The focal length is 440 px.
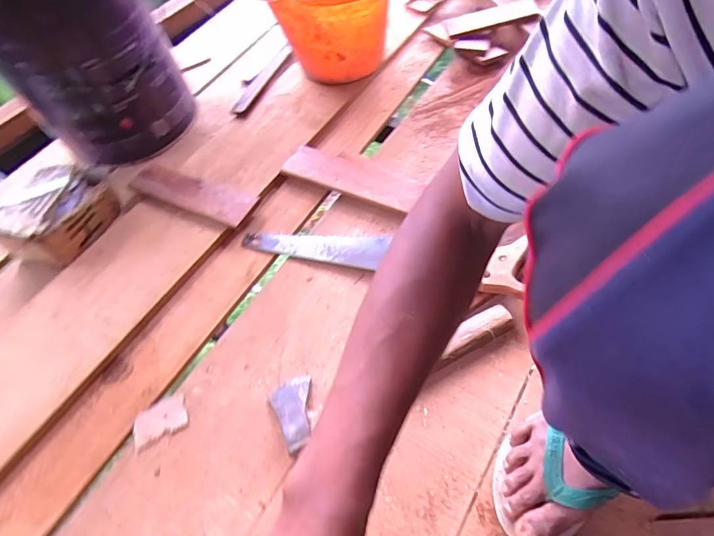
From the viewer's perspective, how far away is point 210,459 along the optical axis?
0.549 meters

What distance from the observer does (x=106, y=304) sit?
2.180 feet

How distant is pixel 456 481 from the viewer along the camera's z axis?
1.607ft

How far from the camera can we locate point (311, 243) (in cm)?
69.7

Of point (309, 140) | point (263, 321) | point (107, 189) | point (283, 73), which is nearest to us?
point (263, 321)

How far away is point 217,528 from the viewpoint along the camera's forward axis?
19.97 inches

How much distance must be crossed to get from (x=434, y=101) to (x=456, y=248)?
24.59 inches

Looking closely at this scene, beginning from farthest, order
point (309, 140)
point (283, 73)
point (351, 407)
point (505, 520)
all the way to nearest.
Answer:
point (283, 73), point (309, 140), point (505, 520), point (351, 407)

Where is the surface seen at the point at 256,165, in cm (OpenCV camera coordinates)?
(-18.0, -18.5, 79.3)

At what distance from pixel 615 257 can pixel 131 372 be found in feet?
2.107

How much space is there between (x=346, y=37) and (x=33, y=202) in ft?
1.890

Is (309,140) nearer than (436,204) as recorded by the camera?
No

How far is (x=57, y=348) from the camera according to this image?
25.30 inches

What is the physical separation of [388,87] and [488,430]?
27.01 inches

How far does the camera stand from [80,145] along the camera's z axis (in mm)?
812

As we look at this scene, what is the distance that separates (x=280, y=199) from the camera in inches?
29.77

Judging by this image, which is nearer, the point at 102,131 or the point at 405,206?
the point at 405,206

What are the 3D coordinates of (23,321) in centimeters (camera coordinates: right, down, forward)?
(-47.9, 7.6, 67.4)

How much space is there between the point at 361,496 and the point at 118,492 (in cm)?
40.4

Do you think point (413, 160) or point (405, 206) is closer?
point (405, 206)

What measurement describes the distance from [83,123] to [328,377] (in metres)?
0.604

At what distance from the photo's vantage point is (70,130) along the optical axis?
77.6 centimetres

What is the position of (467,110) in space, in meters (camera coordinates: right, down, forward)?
(0.215, -0.305, 0.822)
